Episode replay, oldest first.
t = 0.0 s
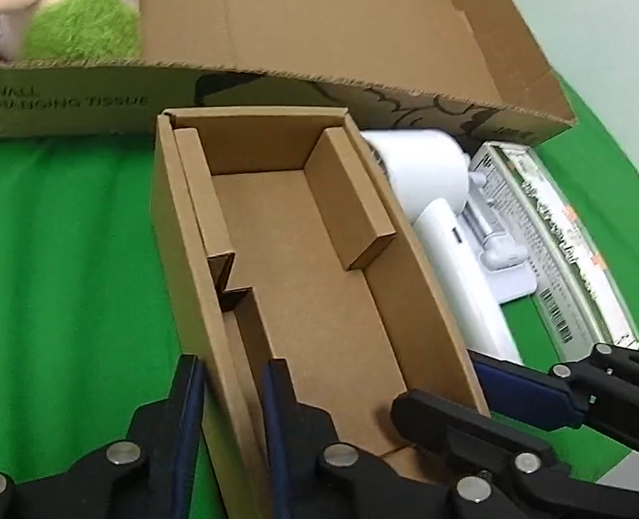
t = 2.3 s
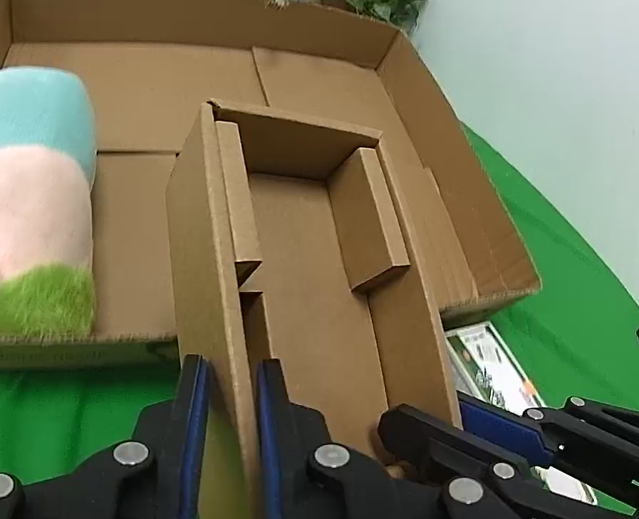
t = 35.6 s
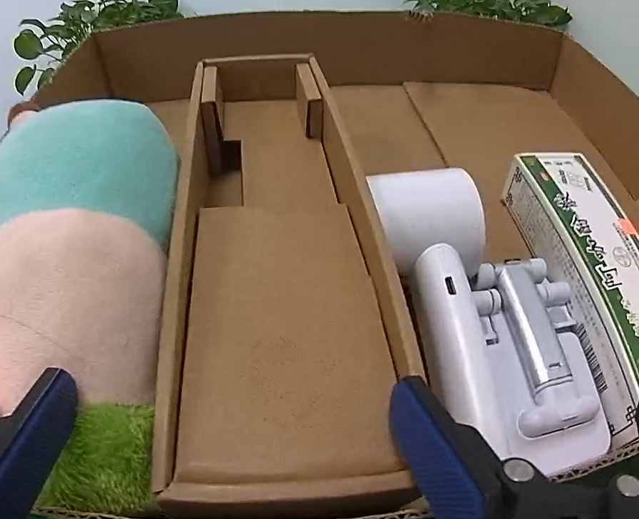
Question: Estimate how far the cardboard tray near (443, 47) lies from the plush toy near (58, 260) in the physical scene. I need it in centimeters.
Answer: 36.8 centimeters

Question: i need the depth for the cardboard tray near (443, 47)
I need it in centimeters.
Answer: 35.8 centimeters

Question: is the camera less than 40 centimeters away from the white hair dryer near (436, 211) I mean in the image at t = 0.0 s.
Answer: yes

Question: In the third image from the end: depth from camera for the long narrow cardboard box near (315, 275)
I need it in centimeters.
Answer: 17.7 centimeters

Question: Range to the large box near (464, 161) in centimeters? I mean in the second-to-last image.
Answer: 42.0 centimeters

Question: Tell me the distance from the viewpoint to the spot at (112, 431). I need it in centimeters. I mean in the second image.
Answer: 21.3 centimeters

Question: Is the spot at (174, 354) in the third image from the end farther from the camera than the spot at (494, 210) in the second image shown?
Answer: no

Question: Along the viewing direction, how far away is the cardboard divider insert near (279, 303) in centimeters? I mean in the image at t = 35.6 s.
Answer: 15.8 centimeters

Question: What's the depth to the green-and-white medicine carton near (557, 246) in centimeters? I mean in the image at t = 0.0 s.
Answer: 25.8 centimeters

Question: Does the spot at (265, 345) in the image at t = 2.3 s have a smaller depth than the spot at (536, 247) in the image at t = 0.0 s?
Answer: yes

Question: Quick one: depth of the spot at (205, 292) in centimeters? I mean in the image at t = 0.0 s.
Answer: 12.1 centimeters

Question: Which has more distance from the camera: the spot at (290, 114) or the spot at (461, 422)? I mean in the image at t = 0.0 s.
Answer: the spot at (290, 114)

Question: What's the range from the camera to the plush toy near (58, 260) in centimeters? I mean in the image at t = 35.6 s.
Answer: 11.6 centimeters

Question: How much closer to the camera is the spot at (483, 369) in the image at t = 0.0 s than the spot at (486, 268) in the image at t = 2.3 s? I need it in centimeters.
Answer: 23.6 centimeters

